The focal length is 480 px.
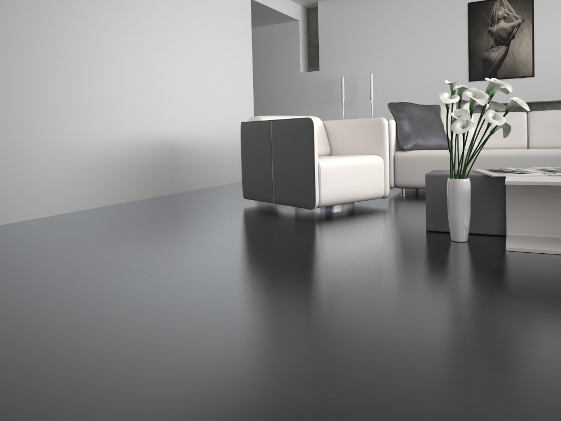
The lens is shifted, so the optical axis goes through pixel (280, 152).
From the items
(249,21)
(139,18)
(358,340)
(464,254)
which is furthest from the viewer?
(249,21)

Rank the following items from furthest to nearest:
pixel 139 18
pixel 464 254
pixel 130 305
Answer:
pixel 139 18, pixel 464 254, pixel 130 305

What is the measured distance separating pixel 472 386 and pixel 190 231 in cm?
201

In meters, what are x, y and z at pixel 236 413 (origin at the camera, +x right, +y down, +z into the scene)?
(-0.09, 0.52, 0.96)

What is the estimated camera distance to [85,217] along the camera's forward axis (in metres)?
3.41

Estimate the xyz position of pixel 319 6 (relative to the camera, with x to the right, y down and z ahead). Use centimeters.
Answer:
(58, -215, 711)

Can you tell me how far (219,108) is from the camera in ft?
17.8

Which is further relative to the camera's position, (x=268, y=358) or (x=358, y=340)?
(x=358, y=340)

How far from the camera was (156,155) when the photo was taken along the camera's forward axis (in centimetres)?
453

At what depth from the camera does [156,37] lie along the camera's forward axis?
4.54 metres

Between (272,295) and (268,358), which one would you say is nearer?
(268,358)

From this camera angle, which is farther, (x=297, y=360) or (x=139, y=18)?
(x=139, y=18)

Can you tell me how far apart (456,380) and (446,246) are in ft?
4.21

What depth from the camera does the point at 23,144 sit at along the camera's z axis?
335 cm

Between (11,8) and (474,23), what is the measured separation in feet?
17.0

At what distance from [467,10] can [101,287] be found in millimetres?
5813

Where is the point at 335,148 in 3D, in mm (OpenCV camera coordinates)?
(455, -31, 3986)

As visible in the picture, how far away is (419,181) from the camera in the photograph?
13.5 feet

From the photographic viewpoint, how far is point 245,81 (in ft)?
19.4

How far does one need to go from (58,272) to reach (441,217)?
1893 millimetres

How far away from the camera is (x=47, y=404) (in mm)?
1007

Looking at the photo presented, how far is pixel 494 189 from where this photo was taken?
8.13 ft

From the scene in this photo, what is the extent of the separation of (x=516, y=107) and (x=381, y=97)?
173 centimetres
